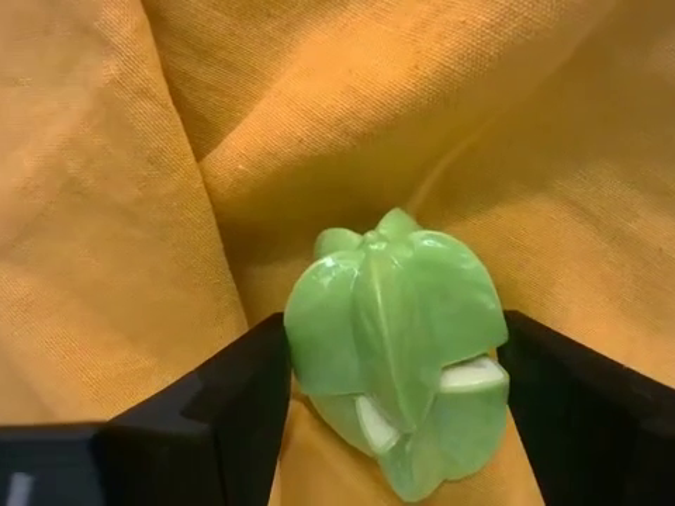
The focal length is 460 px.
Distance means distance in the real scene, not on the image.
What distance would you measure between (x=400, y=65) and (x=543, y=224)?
0.059 metres

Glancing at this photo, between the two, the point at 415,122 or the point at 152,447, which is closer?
the point at 152,447

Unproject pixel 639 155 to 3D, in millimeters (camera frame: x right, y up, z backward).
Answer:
(76, 25, -111)

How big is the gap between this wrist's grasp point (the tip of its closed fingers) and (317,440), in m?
0.056

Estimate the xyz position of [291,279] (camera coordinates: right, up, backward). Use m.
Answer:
(-0.012, -0.007, -0.126)

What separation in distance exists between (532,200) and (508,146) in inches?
0.65

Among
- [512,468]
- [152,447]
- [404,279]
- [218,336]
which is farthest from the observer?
[512,468]

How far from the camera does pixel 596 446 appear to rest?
66 millimetres

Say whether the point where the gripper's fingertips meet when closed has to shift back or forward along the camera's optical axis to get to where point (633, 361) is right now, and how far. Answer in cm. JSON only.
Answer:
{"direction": "forward", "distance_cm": 2.3}

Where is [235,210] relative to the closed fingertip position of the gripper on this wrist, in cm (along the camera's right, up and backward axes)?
(-3.9, 2.9, -0.1)

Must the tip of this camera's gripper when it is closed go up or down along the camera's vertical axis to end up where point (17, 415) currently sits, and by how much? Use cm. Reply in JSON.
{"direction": "down", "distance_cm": 3.0}

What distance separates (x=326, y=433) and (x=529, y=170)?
0.096 metres

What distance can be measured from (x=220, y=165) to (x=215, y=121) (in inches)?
0.58

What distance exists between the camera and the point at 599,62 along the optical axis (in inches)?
4.01

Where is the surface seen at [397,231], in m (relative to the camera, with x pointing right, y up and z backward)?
(0.013, 0.005, -0.096)

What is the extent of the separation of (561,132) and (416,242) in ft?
0.172

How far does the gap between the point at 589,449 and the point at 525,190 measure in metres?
0.069

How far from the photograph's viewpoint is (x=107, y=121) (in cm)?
10.0

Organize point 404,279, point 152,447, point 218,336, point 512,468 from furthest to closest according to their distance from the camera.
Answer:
point 512,468, point 218,336, point 404,279, point 152,447

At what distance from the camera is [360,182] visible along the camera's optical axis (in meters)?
0.111

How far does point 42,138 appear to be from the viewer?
0.339 feet

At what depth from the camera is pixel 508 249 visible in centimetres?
12.4

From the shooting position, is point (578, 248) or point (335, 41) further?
point (578, 248)

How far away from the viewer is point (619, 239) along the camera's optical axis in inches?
4.75

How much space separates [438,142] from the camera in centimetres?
10.8

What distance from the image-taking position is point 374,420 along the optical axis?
3.75 inches
